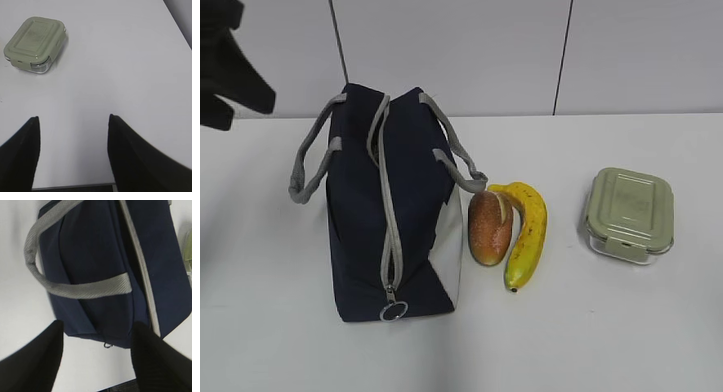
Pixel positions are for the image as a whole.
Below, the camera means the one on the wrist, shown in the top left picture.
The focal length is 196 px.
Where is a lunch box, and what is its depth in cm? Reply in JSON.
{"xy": [35, 44], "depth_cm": 41.3}
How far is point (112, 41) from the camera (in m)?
0.493
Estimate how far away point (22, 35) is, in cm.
43.3
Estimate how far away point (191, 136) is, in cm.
34.4
